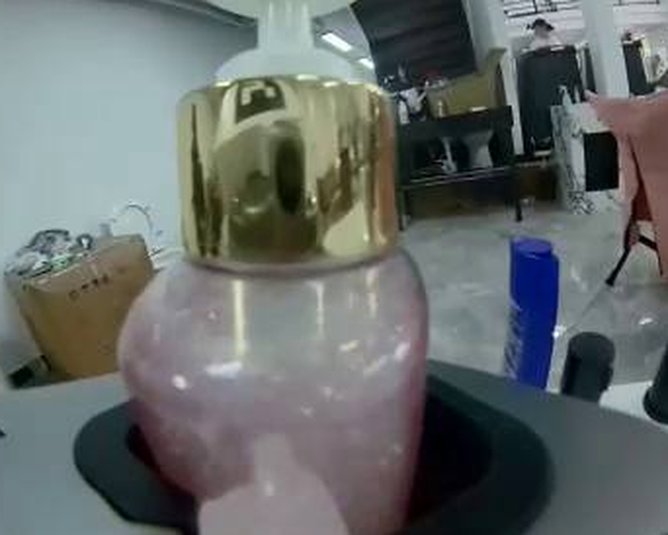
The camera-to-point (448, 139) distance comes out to 2.22 metres.
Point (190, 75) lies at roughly 2.34 metres from the camera.
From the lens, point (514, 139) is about 2.36 metres away.
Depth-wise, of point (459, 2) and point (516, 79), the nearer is point (516, 79).
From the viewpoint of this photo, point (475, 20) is 2.56 metres away.
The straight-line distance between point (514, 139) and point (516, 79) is 0.62 metres.
